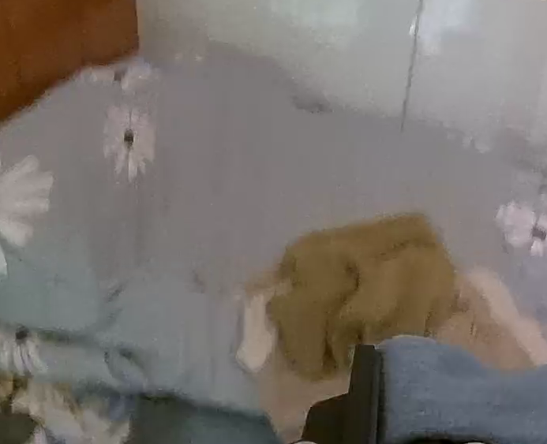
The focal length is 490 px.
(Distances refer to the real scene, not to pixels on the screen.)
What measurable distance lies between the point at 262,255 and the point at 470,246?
37.7 cm

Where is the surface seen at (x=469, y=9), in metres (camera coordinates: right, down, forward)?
(0.530, -0.616, 1.211)

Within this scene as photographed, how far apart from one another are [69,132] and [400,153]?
0.74 m

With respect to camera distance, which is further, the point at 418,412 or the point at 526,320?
the point at 526,320

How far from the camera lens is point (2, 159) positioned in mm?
676

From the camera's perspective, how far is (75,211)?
0.69m

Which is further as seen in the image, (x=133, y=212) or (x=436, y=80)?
(x=436, y=80)

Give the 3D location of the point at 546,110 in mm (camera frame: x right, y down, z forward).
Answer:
(834, -357, 1317)

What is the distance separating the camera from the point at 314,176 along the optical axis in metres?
0.95

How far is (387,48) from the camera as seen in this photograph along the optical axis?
4.323 ft

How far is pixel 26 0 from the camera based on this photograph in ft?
2.98

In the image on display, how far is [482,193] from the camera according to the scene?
1006 mm

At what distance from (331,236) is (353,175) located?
0.25 metres

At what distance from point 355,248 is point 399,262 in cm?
7.3

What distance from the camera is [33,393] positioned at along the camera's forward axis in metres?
0.56

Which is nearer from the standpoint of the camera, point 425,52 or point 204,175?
point 204,175

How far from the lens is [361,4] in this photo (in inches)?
49.76

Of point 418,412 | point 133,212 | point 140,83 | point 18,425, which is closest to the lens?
point 418,412

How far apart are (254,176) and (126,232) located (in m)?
0.29

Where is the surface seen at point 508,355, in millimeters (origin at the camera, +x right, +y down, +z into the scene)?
(317, 186, 596)

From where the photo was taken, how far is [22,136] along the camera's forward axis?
0.74m

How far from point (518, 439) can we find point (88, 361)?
1.813 ft

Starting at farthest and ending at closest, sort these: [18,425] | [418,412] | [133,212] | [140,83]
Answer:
1. [140,83]
2. [133,212]
3. [18,425]
4. [418,412]
